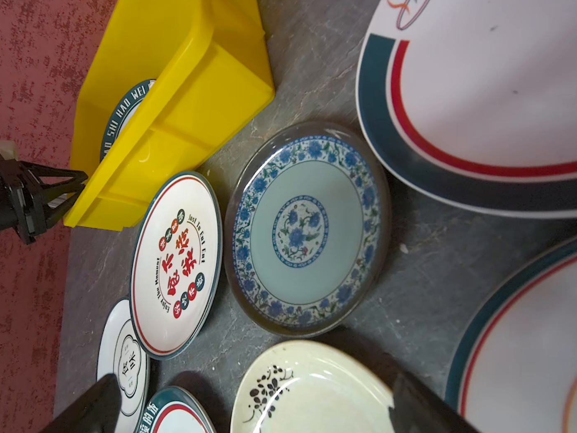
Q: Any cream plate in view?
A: Yes
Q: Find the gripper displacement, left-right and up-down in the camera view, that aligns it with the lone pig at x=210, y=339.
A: Not in the image
